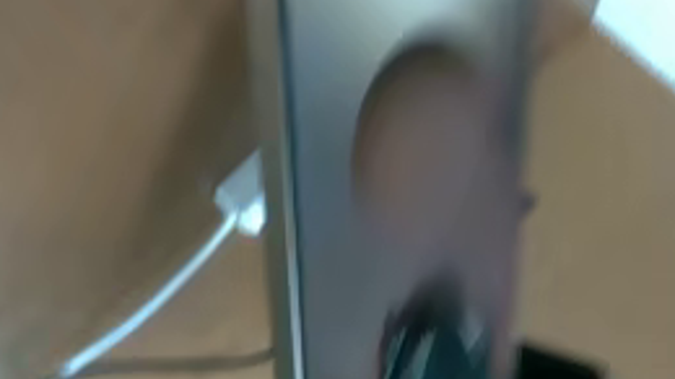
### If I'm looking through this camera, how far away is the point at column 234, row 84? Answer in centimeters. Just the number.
43.6

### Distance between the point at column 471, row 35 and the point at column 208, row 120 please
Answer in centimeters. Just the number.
27.9

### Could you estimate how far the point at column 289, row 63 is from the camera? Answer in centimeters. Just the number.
14.8

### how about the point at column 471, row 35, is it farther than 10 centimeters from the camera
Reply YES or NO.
YES

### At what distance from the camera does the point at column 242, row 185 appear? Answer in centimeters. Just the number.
52.0

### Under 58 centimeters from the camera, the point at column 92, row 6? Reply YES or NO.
YES

